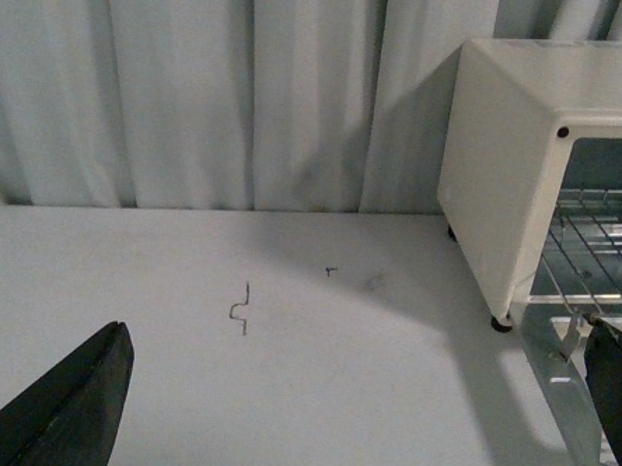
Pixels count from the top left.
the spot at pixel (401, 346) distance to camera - 466 millimetres
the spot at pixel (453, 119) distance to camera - 543 millimetres
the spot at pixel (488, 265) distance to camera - 464 millimetres
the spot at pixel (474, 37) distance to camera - 506 millimetres
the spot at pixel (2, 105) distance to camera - 536 millimetres
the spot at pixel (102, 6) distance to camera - 484 millimetres
